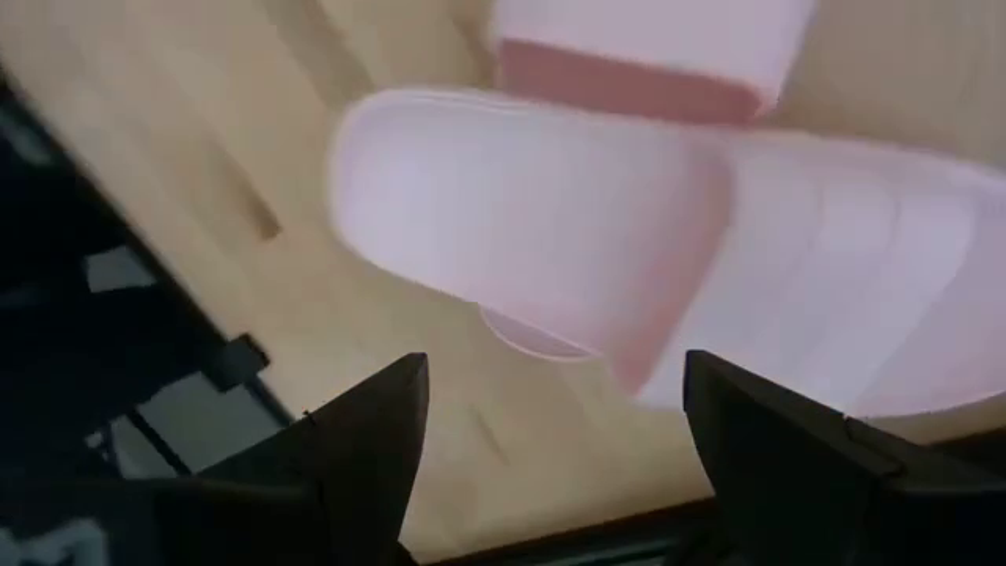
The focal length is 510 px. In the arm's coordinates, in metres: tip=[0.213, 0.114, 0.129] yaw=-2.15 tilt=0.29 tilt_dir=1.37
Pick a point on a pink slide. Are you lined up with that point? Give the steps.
Pink slide: at (822, 236)
Spot straight below the gripper: (598, 236)
Gap right in the picture ≈ 0.064 m
Gap up in the picture ≈ 0.013 m
Picture right, in the arm's axes = (cos(yaw), sin(yaw)) = (cos(-2.15), sin(-2.15)) = (-0.547, -0.837)
Picture up, in the arm's axes = (-sin(yaw), cos(yaw)) = (0.837, -0.547)
Move = gap right · picture right + gap up · picture up = 0.064 · (-0.547, -0.837) + 0.013 · (0.837, -0.547) = (-0.024, -0.061) m
Target = tip + move = (0.213, 0.114) + (-0.024, -0.061) = (0.189, 0.053) m
Distance to move = √((-0.024)² + (-0.061)²) = 0.066 m
Lined up (within 0.02 m)? 0.066 ≥ 0.02, so no
